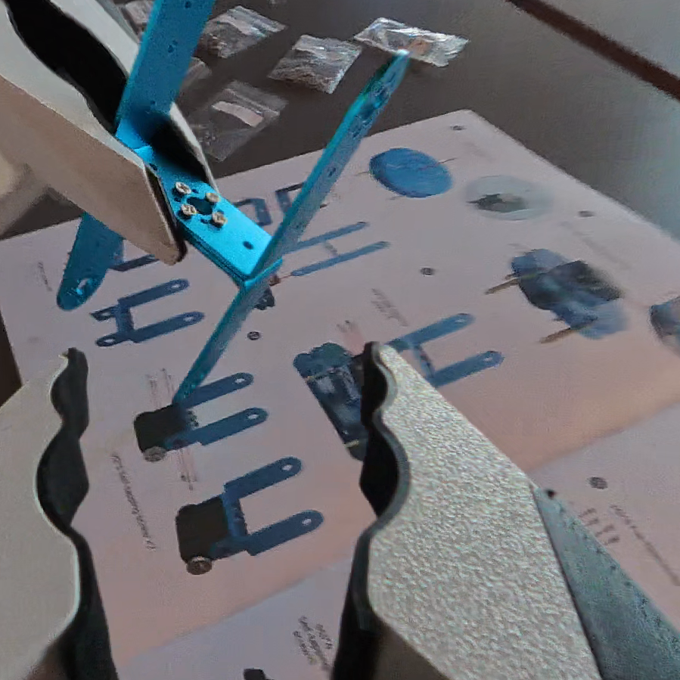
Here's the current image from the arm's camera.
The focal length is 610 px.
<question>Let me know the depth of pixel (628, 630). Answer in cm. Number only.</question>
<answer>7.4</answer>
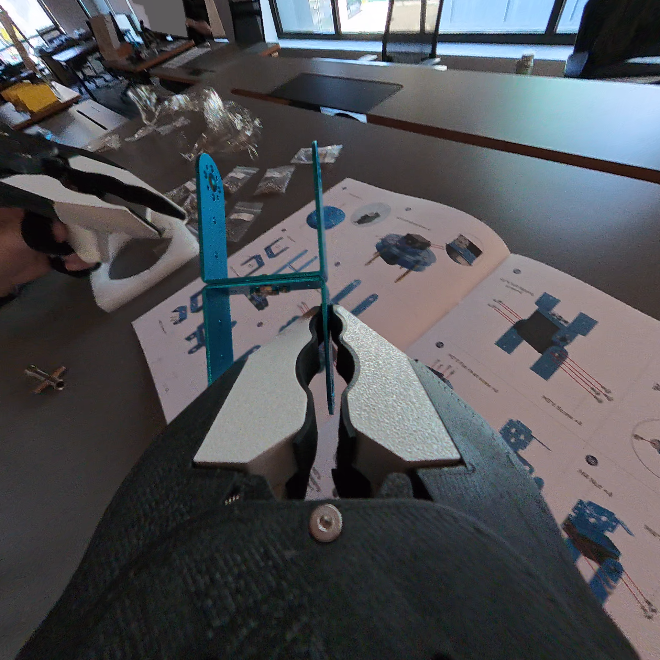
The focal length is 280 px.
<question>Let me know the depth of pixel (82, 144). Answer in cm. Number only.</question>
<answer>188.4</answer>
